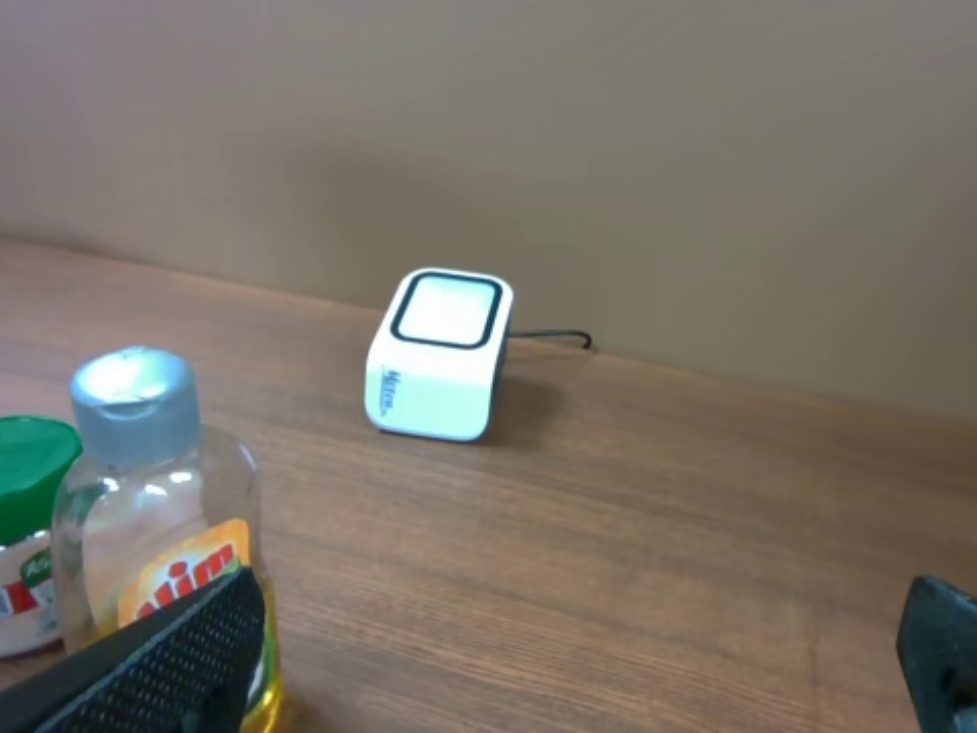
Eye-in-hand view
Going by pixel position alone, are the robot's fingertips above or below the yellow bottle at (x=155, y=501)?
below
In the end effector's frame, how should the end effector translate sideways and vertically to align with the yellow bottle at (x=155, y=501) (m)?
left: 0.128 m / down: 0.048 m
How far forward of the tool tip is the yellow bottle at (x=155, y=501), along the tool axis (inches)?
approx. 3.5 in
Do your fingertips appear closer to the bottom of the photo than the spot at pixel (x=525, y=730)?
no
